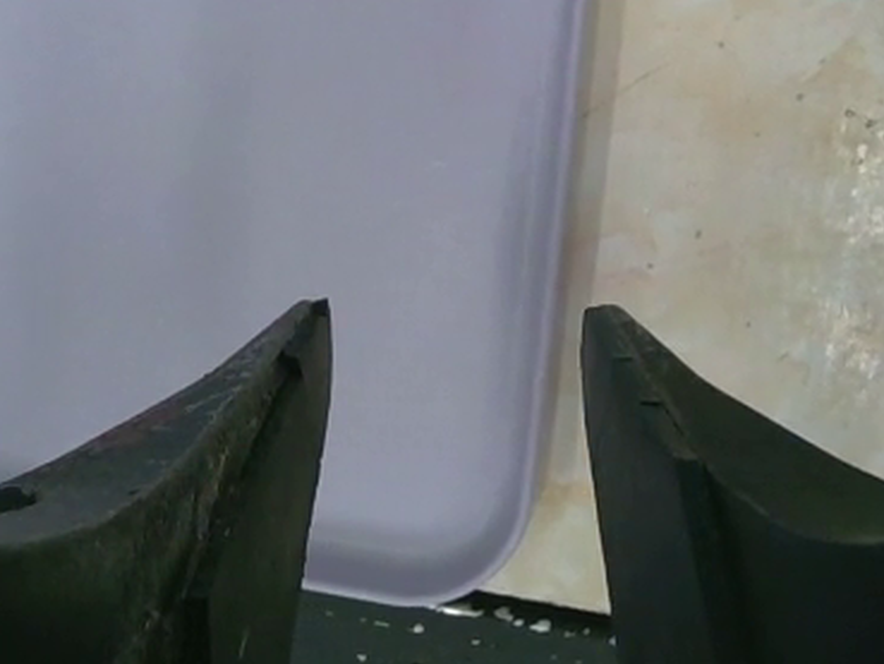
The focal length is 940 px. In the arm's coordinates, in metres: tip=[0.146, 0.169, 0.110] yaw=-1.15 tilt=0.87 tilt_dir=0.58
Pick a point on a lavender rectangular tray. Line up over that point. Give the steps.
Lavender rectangular tray: at (128, 44)
Going straight down, the gripper lands at: (533, 270)
Error right in the picture ≈ -0.114 m
Error up in the picture ≈ 0.061 m
Picture right, in the arm's axes = (cos(yaw), sin(yaw)) = (cos(-1.15), sin(-1.15)) = (0.408, -0.913)
Picture up, in the arm's axes = (-sin(yaw), cos(yaw)) = (0.913, 0.408)
Move = error right × picture right + error up × picture up = -0.114 × (0.408, -0.913) + 0.061 × (0.913, 0.408) = (0.009, 0.129) m
Goal = tip + move = (0.146, 0.169) + (0.009, 0.129) = (0.155, 0.298) m
Distance to move = √(0.009² + 0.129²) = 0.129 m
Lined up before moving (within 0.02 m)? 0.129 ≥ 0.02, so no
